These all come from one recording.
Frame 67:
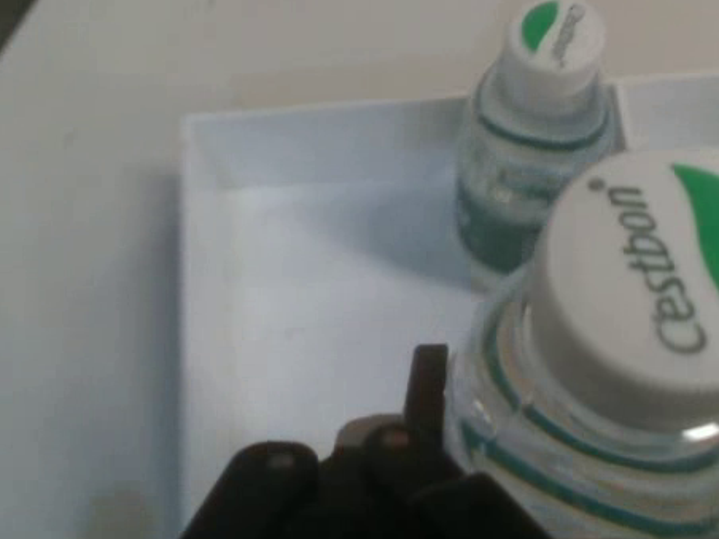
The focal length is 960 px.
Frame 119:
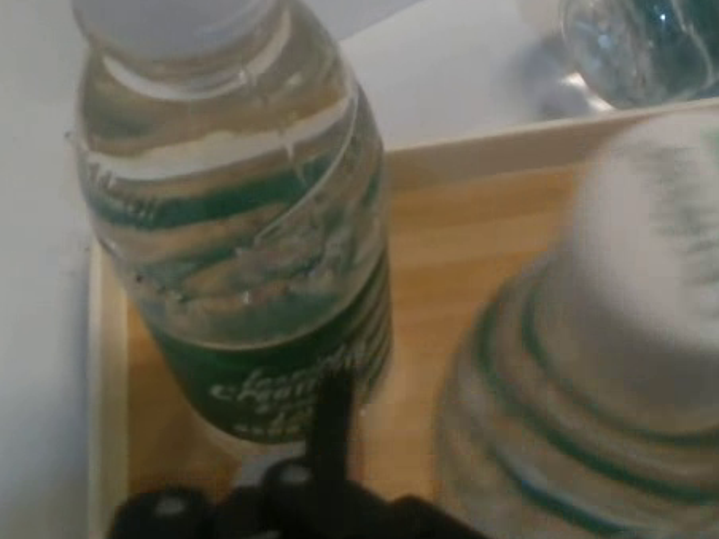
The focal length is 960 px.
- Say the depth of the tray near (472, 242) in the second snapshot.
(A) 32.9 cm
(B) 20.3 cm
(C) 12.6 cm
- A
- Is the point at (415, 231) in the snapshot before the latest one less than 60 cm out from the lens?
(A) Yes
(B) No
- A
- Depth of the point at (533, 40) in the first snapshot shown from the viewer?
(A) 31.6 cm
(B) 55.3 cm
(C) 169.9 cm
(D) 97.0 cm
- A
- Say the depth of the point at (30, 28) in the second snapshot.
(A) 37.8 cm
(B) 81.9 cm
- A
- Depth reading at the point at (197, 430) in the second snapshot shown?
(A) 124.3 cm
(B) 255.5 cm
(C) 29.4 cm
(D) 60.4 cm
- C
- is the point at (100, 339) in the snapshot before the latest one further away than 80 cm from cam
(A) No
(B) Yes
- A
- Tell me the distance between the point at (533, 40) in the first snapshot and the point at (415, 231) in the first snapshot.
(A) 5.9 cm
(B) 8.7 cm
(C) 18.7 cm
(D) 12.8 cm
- C
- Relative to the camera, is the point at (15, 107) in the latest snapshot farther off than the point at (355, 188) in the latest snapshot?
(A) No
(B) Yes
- B
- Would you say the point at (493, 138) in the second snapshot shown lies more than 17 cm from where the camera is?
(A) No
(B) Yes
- B
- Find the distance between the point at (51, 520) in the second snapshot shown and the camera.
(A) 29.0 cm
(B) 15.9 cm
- A
